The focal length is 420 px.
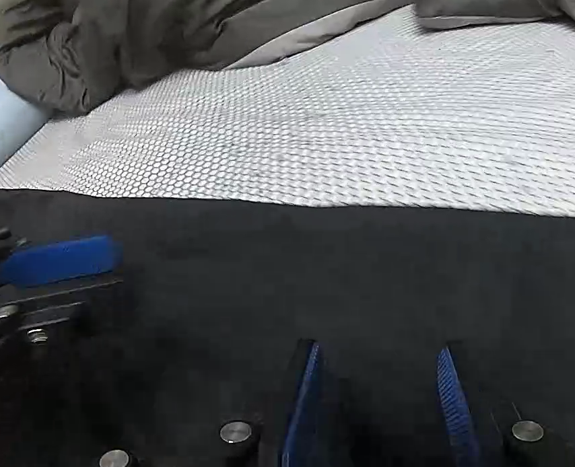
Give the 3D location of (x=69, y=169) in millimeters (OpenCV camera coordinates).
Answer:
(-259, -75, 434)

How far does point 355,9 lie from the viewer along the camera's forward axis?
0.45 meters

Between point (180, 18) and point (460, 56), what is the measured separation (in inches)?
13.61

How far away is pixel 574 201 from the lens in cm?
18.2

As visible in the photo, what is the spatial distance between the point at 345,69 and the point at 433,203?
0.22 metres

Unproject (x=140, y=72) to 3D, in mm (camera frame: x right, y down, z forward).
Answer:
(-216, -223, 526)

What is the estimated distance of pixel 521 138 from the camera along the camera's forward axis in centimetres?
23.1

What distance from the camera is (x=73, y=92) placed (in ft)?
1.84

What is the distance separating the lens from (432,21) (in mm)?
380

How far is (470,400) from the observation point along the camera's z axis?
7.8 cm

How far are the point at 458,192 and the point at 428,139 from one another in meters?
0.06

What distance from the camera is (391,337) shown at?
15.0cm

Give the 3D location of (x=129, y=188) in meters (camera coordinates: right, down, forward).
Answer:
(-0.142, -0.040, 0.347)

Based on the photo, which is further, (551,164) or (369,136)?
(369,136)

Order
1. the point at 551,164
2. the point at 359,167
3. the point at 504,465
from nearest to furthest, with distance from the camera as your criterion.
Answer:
the point at 504,465, the point at 551,164, the point at 359,167

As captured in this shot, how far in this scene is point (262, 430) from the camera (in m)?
0.07

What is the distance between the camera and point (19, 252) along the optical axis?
0.15 m

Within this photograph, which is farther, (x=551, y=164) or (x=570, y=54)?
(x=570, y=54)

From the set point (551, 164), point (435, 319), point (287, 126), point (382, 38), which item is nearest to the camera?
point (435, 319)

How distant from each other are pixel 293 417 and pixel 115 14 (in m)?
0.57

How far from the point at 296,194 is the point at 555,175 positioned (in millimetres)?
160

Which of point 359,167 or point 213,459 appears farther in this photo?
point 359,167

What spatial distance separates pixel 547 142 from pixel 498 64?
12.9cm
